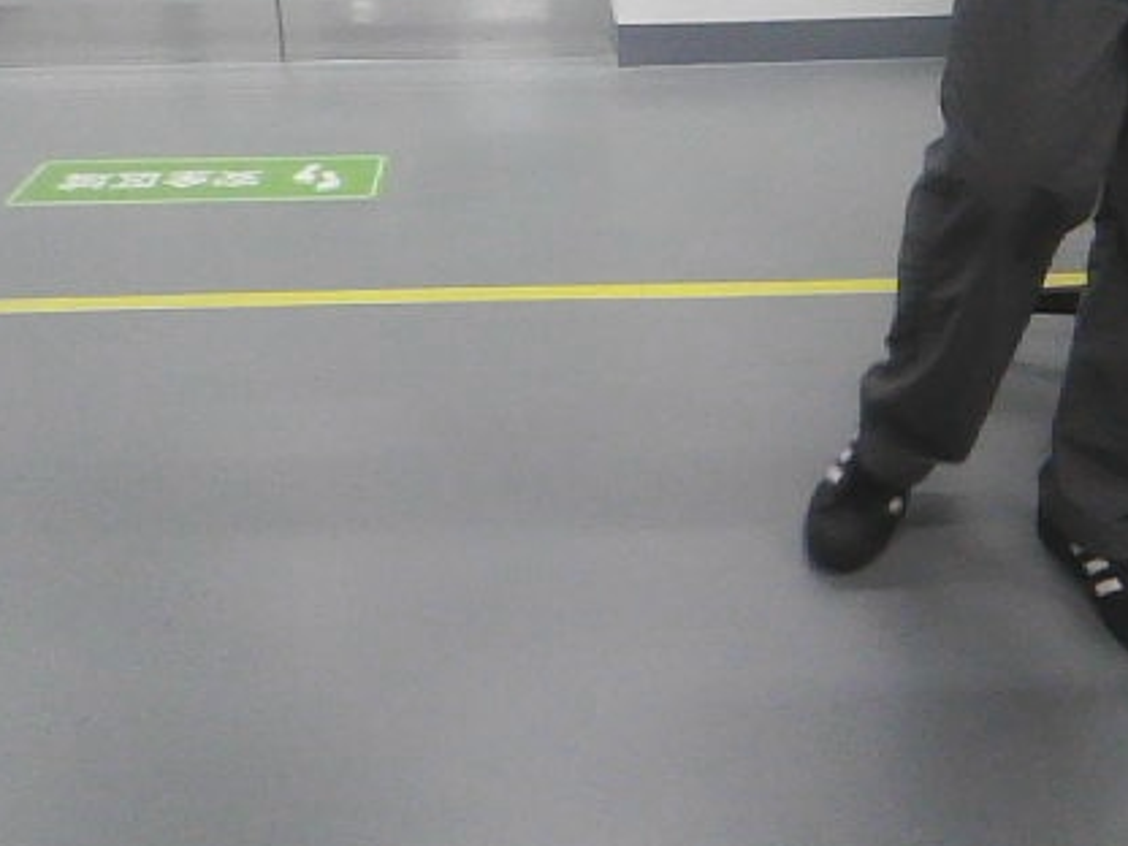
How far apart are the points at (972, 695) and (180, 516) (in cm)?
96.9
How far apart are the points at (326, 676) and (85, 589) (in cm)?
34.5
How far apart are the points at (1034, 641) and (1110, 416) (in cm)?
25.9
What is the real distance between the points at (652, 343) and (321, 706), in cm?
94.2
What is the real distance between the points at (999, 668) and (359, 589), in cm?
71.6
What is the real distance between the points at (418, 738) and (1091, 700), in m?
0.69
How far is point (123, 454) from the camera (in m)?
1.84
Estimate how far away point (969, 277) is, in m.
1.31
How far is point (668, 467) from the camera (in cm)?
179.7
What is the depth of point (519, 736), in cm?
135.2
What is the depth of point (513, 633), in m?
1.49
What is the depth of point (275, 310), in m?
2.28
